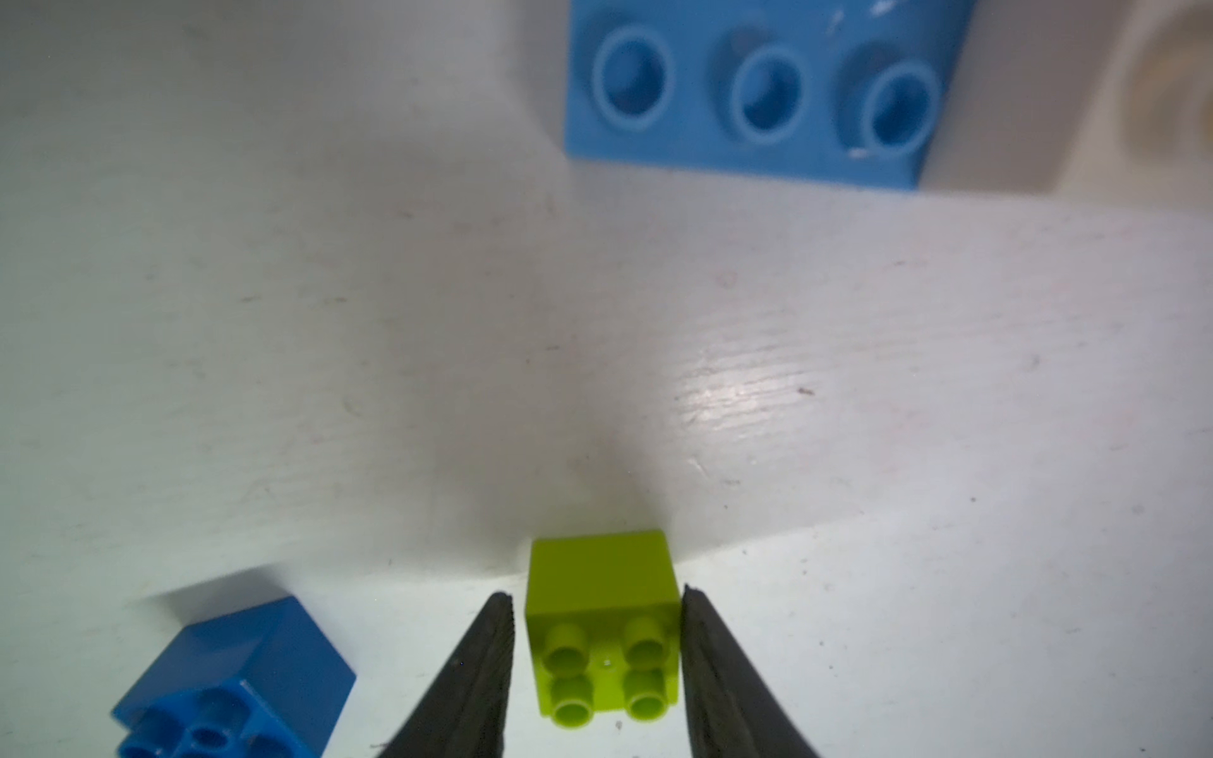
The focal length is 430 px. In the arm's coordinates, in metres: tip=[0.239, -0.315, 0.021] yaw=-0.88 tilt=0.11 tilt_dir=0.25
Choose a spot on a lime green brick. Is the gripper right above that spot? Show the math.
Lime green brick: pixel (601, 630)
Spot straight below the gripper: (601, 614)
Offset right in the image ~ -0.001 m
Offset up in the image ~ 0.005 m (measured in the arm's xy plane; from this camera angle, the point appears below the landing spot)
Image right, in the arm's axes = (cos(yaw), sin(yaw)) = (cos(-0.88), sin(-0.88)) = (0.637, -0.771)
Image up, in the arm's axes = (-sin(yaw), cos(yaw)) = (0.771, 0.637)
Move = offset right * image right + offset up * image up = -0.001 * (0.637, -0.771) + 0.005 * (0.771, 0.637) = (0.003, 0.004) m
Goal = tip + move = (0.239, -0.315) + (0.003, 0.004) = (0.242, -0.311) m
Distance to move = sqrt(0.003**2 + 0.004**2) = 0.005 m
Lined up (within 0.02 m)? 0.005 < 0.02, so yes
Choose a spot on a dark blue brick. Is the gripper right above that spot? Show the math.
Dark blue brick: pixel (236, 681)
Spot straight below the gripper: (601, 614)
Offset right in the image ~ -0.077 m
Offset up in the image ~ -0.007 m
Image right, in the arm's axes = (cos(yaw), sin(yaw)) = (cos(-0.88), sin(-0.88)) = (0.637, -0.771)
Image up, in the arm's axes = (-sin(yaw), cos(yaw)) = (0.771, 0.637)
Move = offset right * image right + offset up * image up = -0.077 * (0.637, -0.771) + (-0.007) * (0.771, 0.637) = (-0.054, 0.055) m
Goal = tip + move = (0.239, -0.315) + (-0.054, 0.055) = (0.185, -0.260) m
Distance to move = sqrt((-0.054)**2 + 0.055**2) = 0.077 m
Lined up (within 0.02 m)? 0.077 >= 0.02, so no
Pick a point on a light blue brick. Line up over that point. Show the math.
Light blue brick: pixel (755, 93)
Spot straight below the gripper: (601, 614)
Offset right in the image ~ 0.023 m
Offset up in the image ~ 0.095 m
Image right, in the arm's axes = (cos(yaw), sin(yaw)) = (cos(-0.88), sin(-0.88)) = (0.637, -0.771)
Image up, in the arm's axes = (-sin(yaw), cos(yaw)) = (0.771, 0.637)
Move = offset right * image right + offset up * image up = 0.023 * (0.637, -0.771) + 0.095 * (0.771, 0.637) = (0.088, 0.043) m
Goal = tip + move = (0.239, -0.315) + (0.088, 0.043) = (0.327, -0.272) m
Distance to move = sqrt(0.088**2 + 0.043**2) = 0.098 m
Already lined up (within 0.02 m)? 0.098 >= 0.02, so no
